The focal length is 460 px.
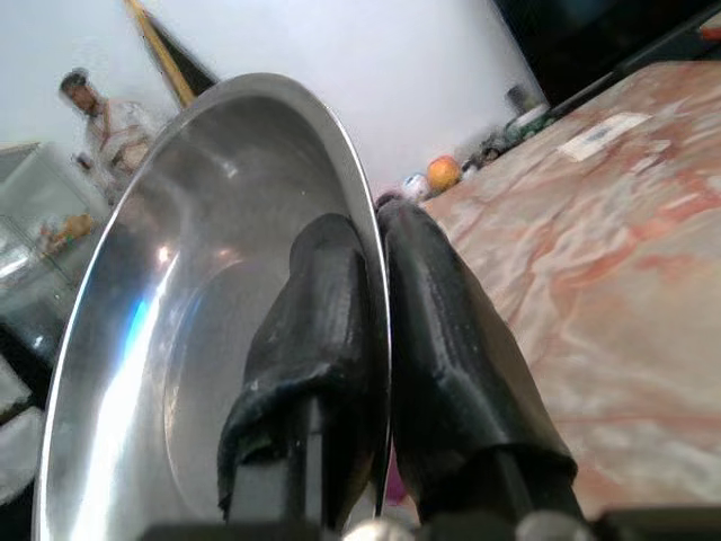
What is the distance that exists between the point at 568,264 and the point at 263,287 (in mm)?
318

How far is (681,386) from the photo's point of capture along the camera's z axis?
0.224 meters

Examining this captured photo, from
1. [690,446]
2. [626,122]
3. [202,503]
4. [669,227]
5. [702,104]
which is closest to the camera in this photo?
[202,503]

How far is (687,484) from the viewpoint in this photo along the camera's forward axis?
183 millimetres

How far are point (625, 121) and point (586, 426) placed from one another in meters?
0.519

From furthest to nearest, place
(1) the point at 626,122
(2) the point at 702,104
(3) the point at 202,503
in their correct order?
(1) the point at 626,122, (2) the point at 702,104, (3) the point at 202,503

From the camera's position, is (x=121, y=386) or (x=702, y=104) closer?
(x=121, y=386)

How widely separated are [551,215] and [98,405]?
460 millimetres

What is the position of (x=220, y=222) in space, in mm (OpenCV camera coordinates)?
(-56, -17, 185)

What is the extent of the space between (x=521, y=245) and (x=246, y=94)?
40.7cm

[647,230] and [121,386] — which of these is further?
[647,230]

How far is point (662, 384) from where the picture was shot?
231mm

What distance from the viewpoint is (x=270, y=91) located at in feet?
0.406

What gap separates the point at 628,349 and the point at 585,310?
0.062 metres

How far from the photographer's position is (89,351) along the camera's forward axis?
19.7 centimetres

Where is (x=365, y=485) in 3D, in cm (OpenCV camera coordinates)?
(0.1, 3.4, 7.0)

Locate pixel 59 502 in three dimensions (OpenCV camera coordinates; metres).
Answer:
(-0.111, 0.088, 0.168)

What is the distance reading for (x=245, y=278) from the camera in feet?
0.570

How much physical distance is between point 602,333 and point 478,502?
10.72 inches

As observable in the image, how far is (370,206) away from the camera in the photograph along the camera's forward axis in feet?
0.265

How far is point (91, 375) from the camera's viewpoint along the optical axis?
19.6 centimetres

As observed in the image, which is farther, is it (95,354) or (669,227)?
(669,227)

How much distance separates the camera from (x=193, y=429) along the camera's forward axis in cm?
17.5
